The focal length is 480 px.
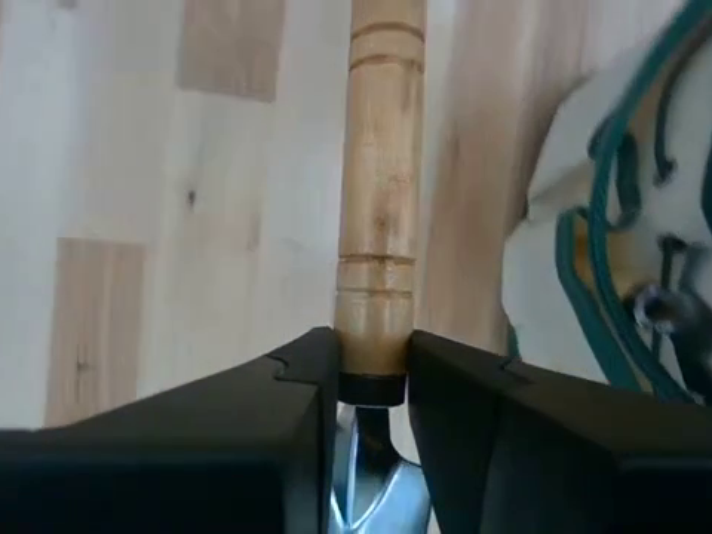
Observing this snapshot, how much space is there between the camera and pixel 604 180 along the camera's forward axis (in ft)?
0.575

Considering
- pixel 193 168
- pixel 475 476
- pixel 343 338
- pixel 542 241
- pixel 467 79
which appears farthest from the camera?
pixel 467 79

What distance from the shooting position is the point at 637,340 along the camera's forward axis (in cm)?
15.7

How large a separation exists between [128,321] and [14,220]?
66 mm

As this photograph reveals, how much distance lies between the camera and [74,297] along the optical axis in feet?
0.697

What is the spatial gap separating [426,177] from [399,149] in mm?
159

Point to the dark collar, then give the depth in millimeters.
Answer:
[371,383], 95 millimeters

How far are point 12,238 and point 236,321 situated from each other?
10.5 cm

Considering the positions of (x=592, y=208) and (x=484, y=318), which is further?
(x=484, y=318)

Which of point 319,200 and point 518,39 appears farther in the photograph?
point 518,39

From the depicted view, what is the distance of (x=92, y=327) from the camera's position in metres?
0.215

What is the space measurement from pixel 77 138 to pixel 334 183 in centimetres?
11.9

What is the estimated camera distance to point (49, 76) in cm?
20.3

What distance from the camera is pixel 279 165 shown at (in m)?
0.233

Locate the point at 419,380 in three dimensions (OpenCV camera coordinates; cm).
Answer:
(1.1, 2.1, 8.9)

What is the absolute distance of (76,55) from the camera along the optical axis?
0.674ft

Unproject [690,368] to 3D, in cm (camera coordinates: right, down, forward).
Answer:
(10.0, 3.1, 15.0)

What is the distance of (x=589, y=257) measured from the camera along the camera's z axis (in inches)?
6.74
